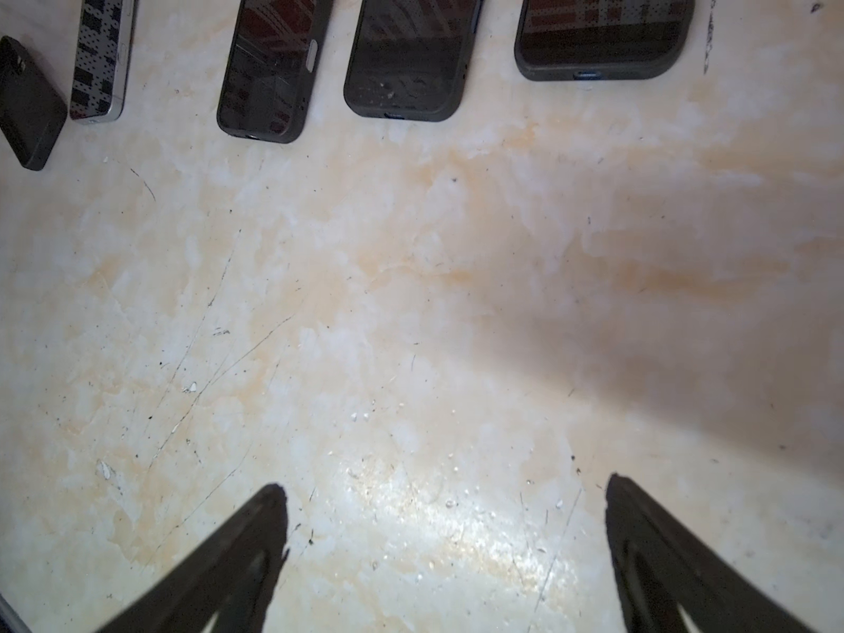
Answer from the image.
Q: In image coordinates, is the black phone case at (610, 69) located right or left of the glossy black phone at (279, 27)?
A: right
Q: Would a robot that picked up the black phone case at (610, 69) and carried it to the glossy black phone at (279, 27) need to move it farther from the camera or closer to the camera?
A: farther
Q: Which vertical image direction should the gripper follow to line up with the glossy black phone at (279, 27)?
A: up
